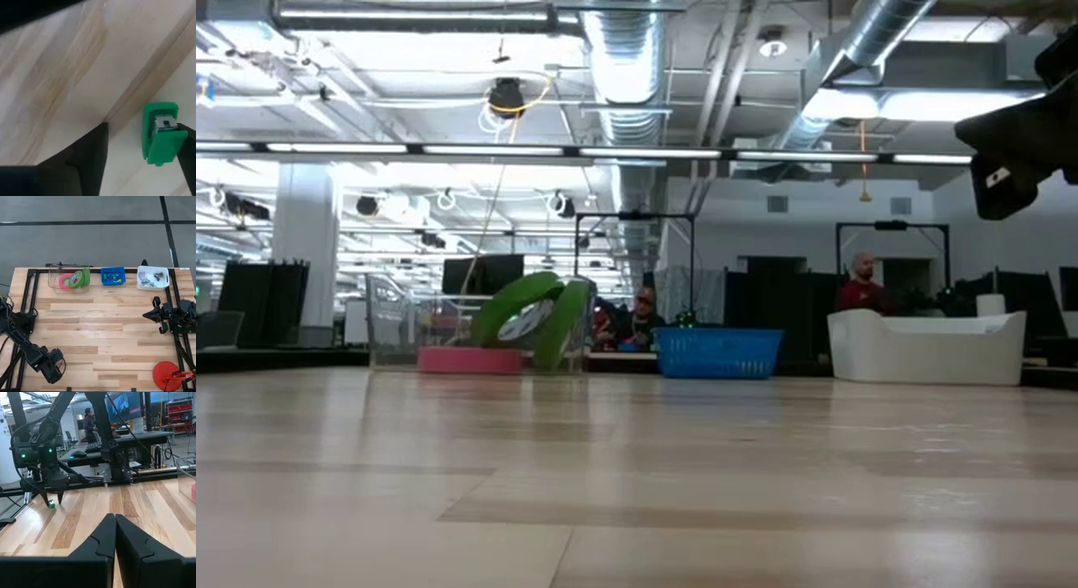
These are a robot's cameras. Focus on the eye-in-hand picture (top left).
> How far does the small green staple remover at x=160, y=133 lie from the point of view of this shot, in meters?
about 0.086 m
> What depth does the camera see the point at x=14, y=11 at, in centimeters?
about 9.0 cm
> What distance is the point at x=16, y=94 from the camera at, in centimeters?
about 10.5 cm
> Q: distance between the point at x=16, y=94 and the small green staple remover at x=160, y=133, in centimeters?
about 8.1 cm
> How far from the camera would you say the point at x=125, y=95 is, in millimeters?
about 103 mm
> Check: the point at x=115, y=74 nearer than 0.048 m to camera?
no
